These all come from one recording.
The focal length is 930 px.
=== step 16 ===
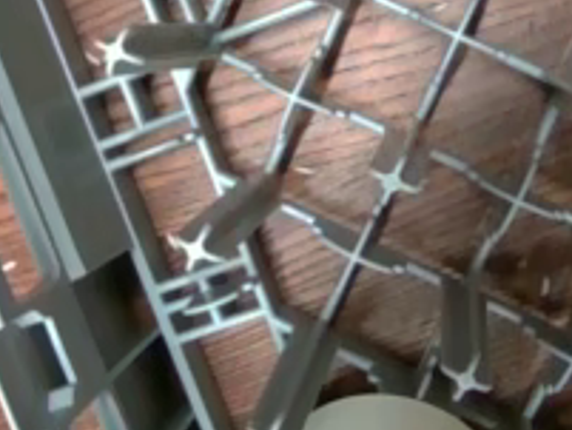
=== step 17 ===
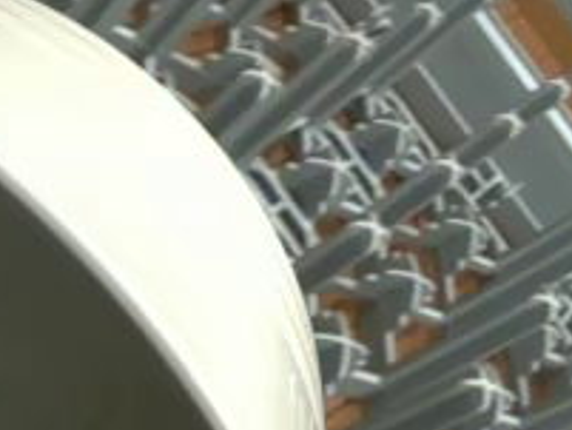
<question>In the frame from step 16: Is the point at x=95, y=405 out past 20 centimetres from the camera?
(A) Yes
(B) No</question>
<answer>A</answer>
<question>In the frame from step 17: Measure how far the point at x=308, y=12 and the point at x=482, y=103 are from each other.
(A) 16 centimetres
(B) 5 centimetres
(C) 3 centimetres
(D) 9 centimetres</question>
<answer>D</answer>
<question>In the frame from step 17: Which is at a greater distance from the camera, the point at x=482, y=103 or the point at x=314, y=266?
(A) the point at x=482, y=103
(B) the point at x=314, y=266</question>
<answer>A</answer>
